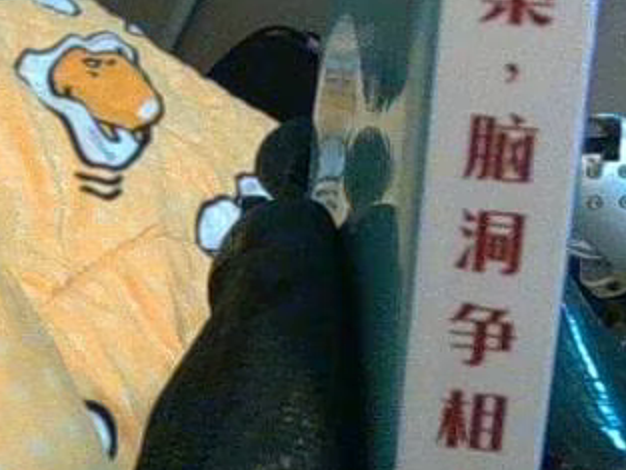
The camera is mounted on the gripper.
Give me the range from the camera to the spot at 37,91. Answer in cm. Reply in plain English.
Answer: That's 71.0 cm.
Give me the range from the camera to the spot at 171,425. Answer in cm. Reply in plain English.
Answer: That's 6.7 cm.
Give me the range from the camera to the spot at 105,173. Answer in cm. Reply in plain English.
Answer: That's 65.9 cm.
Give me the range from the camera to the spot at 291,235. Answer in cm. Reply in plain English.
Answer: That's 8.3 cm.
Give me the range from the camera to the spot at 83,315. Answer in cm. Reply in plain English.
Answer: That's 50.2 cm.
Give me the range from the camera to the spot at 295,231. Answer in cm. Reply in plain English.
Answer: That's 8.3 cm.
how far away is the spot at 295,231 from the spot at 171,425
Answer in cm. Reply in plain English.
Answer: About 2.5 cm apart.
